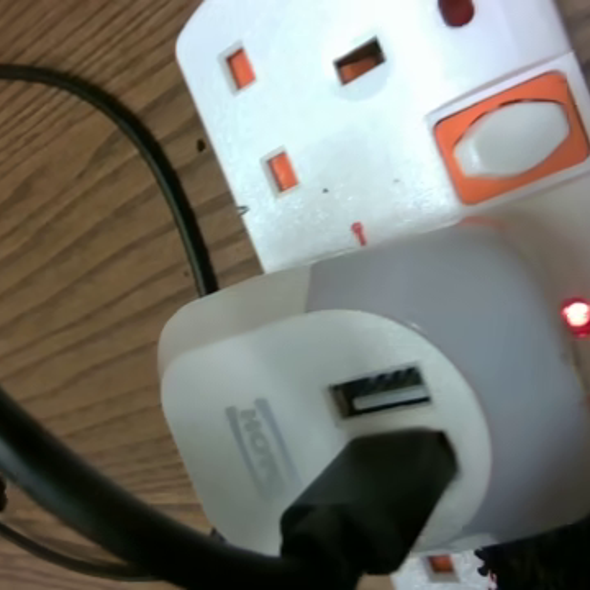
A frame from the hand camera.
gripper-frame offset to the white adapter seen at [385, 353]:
right 0.7 in, up 1.4 in, back 0.5 in
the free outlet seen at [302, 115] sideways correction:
right 0.4 in
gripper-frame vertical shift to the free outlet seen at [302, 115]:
up 2.3 in
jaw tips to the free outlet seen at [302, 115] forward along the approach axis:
1.4 in
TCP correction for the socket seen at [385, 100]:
right 1.0 in, up 2.5 in
